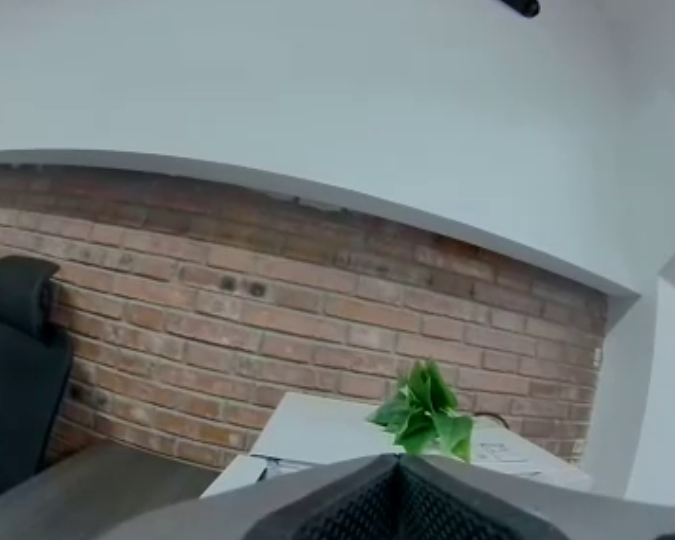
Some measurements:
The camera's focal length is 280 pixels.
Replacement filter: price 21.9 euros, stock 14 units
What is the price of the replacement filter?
21.9 euros
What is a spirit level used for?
It is used to check whether a surface is level or upright.
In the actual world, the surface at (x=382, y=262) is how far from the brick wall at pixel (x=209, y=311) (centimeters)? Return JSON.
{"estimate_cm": 41.7}
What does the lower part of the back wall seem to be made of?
Brick and mortar
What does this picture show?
It shows a room with a brick wall below a white upper wall, a green leafy plant near white box-like surfaces, and part of a black chair on the left.
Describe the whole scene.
The view looks toward an indoor wall with reddish-brown bricks below and a smooth white section above. Green leaves stand out against white, flat-topped surfaces near the bottom, and part of a black chair is at the left. A dark mesh-like part of the gripper is at the bottom edge.
